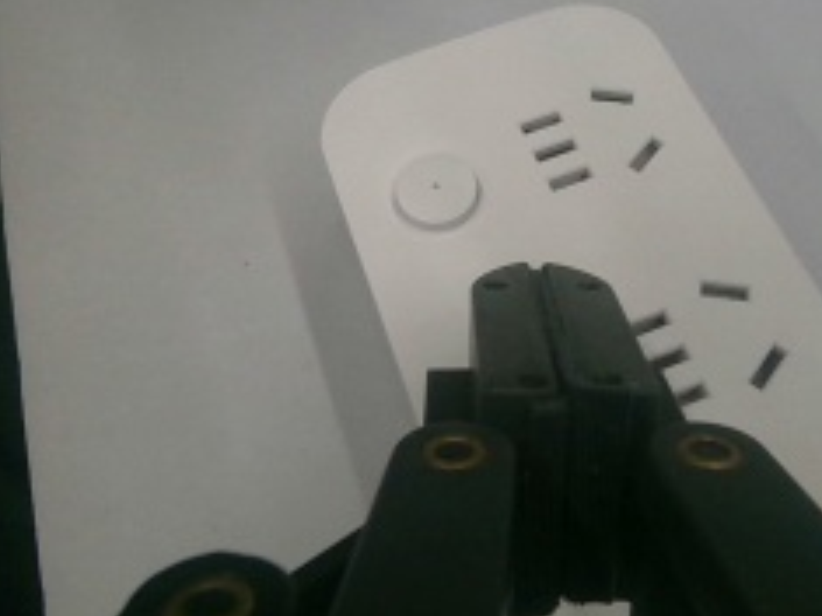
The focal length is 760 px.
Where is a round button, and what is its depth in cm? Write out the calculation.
Position in the image: (435, 187)
Endpoints: (393, 192), (477, 192)
Span in pixels = 477 - 393 = 84 px
Real span ≈ 1.5 cm
Distance from the camera = focal length × real span / span in pixels = 760 × 1.5 / 84 = 13.6 cm
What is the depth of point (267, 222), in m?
0.171
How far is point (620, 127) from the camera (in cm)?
13.8
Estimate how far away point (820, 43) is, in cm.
18.2
